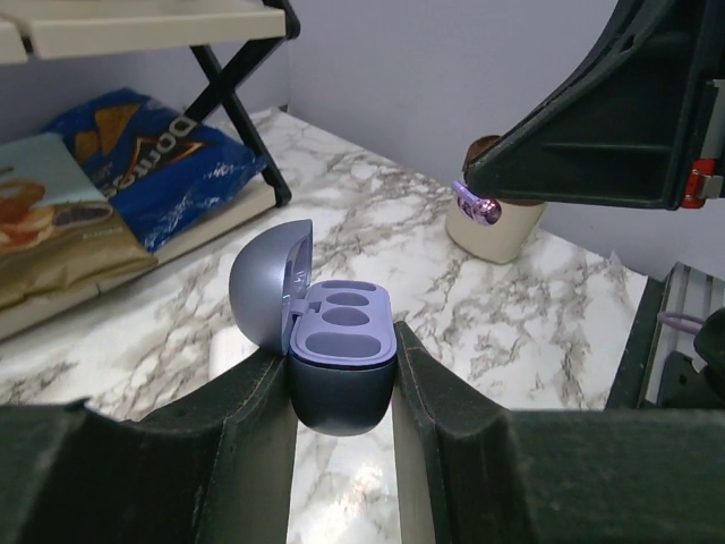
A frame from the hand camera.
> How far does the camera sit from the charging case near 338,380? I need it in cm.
Estimated at 10.1 centimetres.
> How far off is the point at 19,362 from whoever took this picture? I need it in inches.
14.0 inches, roughly.
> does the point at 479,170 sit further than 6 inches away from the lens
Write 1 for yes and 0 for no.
1
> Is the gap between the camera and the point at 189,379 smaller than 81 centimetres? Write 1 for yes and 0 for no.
1
